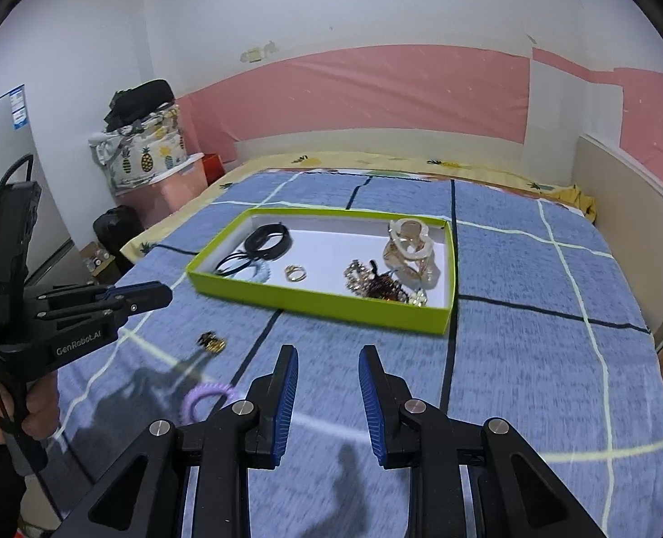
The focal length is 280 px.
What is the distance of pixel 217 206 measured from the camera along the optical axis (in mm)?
500

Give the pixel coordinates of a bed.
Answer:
(532,343)

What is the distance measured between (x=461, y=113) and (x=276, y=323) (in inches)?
53.34

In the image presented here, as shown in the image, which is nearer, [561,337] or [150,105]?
[561,337]

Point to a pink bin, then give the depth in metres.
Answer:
(170, 189), 1.248 metres

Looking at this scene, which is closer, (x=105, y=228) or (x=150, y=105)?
(x=150, y=105)

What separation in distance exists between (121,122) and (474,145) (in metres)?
1.78

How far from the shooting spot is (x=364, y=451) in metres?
0.15

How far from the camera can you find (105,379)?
203 mm

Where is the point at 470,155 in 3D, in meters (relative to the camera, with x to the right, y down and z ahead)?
(0.705, -0.587, 1.210)

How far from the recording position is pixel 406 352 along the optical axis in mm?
216

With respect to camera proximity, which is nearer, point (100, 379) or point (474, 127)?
point (100, 379)

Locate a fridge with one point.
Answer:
(5, 143)

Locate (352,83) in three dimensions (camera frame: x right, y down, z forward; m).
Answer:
(0.113, -0.960, 1.208)

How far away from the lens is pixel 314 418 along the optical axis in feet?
0.58

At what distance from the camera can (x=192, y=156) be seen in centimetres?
139.1

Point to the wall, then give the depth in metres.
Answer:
(374,98), 1.225 metres

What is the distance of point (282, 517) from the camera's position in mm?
119

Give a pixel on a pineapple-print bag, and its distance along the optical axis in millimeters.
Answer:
[147,157], 1107 millimeters

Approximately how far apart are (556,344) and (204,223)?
52.9cm

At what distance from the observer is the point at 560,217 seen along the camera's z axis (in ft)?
1.18

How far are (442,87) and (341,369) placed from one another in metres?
1.38
